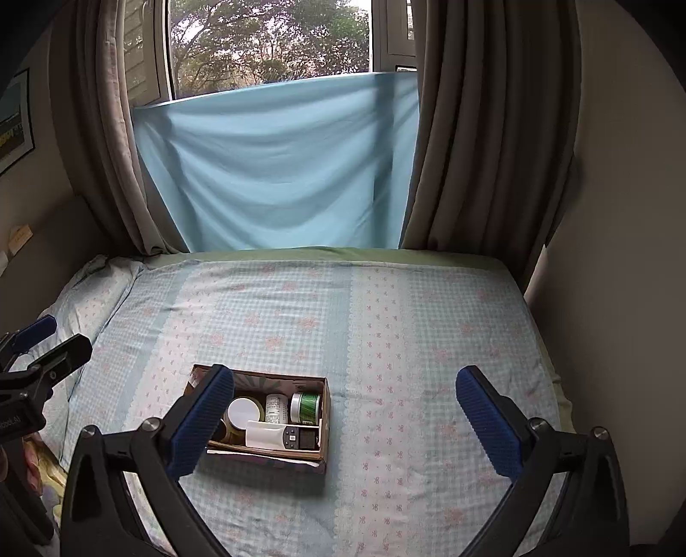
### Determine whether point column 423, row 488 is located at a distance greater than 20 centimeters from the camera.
yes

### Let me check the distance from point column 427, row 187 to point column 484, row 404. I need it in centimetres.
83.5

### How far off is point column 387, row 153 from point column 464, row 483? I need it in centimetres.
106.3

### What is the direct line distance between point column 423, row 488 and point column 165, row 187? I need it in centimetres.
149.7

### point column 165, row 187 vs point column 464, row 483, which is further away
point column 165, row 187

